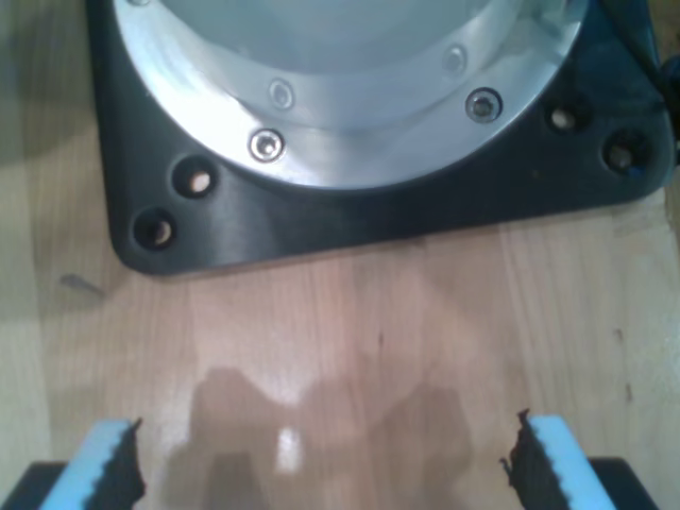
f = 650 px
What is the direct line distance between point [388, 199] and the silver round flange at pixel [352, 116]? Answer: Roughly 35mm.
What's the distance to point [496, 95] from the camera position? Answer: Roughly 138mm.
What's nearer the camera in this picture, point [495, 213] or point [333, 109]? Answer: Point [333, 109].
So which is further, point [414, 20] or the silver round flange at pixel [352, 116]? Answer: The silver round flange at pixel [352, 116].
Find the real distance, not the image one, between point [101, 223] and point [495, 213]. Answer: Roughly 106mm.
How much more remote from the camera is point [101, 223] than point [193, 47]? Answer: Roughly 60mm.
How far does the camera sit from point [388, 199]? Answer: Roughly 155mm.
